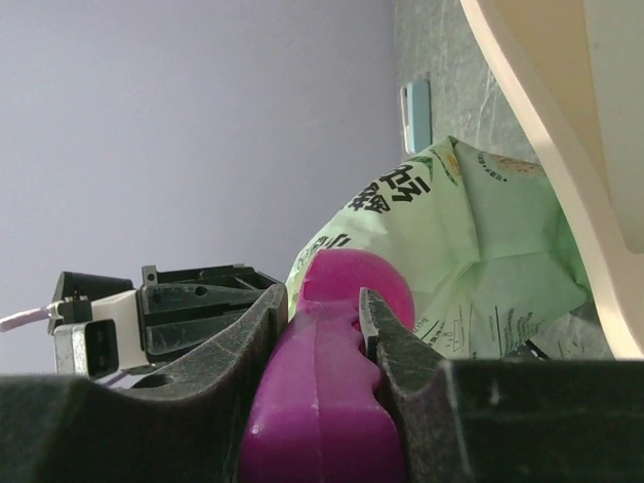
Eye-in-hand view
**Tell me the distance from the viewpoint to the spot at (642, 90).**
17.9 cm

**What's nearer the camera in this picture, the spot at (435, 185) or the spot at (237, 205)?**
The spot at (435, 185)

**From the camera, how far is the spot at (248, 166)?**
81.2 cm

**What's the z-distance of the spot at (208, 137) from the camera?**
79.5 cm

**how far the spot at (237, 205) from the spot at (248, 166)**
7.5 cm

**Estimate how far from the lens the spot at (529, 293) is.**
27.6 cm

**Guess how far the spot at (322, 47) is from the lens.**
76.8 cm

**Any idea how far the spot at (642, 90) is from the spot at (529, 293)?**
13.8 cm

